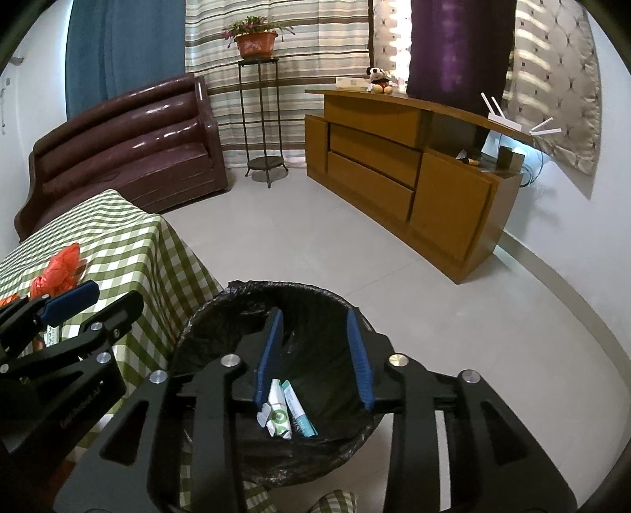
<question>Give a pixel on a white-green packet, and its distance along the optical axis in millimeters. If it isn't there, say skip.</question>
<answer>(278, 414), 243 mm</answer>
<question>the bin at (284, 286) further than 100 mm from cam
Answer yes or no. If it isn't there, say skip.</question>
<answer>Yes</answer>
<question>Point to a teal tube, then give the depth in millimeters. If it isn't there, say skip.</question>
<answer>(300, 412), 254 mm</answer>
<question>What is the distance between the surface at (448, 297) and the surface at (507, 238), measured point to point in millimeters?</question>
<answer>642</answer>
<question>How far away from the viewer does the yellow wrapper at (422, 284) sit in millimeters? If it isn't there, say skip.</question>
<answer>skip</answer>
